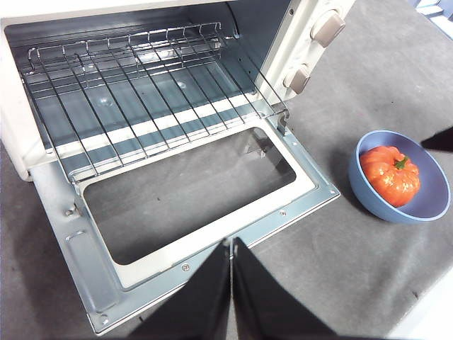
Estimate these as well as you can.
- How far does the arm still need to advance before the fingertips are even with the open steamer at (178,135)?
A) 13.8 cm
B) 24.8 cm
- B
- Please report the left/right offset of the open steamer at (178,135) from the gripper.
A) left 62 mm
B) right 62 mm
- A
